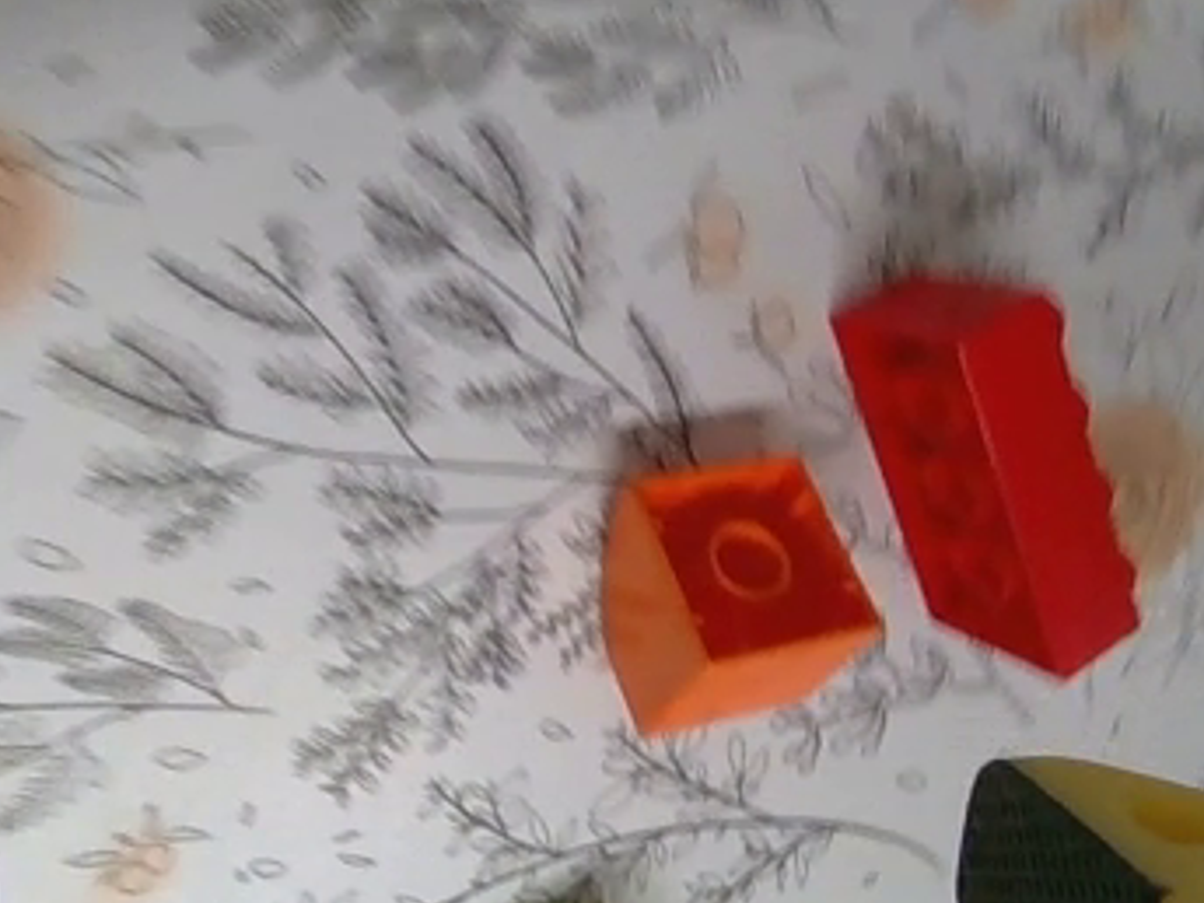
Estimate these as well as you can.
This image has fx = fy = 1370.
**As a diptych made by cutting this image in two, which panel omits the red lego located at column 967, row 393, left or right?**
Left.

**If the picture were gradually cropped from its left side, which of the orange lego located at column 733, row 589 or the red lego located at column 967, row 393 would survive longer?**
The red lego.

